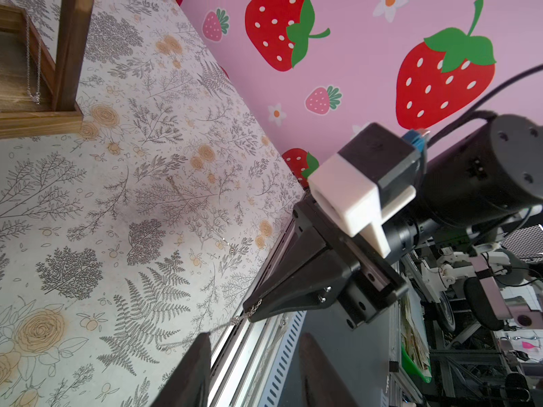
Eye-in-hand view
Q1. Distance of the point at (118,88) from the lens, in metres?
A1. 0.385 metres

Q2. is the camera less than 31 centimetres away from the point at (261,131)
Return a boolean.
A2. False

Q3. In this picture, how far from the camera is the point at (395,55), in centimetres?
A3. 51.8 centimetres

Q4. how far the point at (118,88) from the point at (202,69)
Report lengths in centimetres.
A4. 23.8 centimetres

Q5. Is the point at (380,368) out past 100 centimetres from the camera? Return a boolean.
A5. False

